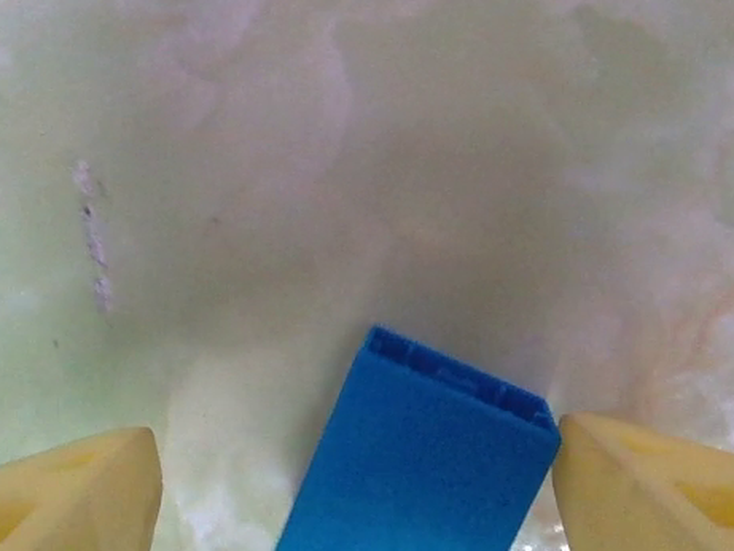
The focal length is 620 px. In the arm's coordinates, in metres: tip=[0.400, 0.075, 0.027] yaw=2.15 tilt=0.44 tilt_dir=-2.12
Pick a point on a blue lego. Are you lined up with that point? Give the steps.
Blue lego: at (417, 478)
Where the gripper would land: (355, 451)
Gap right in the image ≈ 0.009 m
Gap up in the image ≈ -0.004 m
Image right, in the arm's axes = (cos(yaw), sin(yaw)) = (cos(2.15), sin(2.15)) = (-0.547, 0.837)
Image up, in the arm's axes = (-sin(yaw), cos(yaw)) = (-0.837, -0.547)
Move = gap right · image right + gap up · image up = 0.009 · (-0.547, 0.837) + (-0.004) · (-0.837, -0.547) = (-0.002, 0.010) m
Target = tip + move = (0.400, 0.075) + (-0.002, 0.010) = (0.398, 0.085) m
Distance to move = √((-0.002)² + 0.010²) = 0.010 m
Lined up (within 0.02 m)? 0.010 < 0.02, so yes
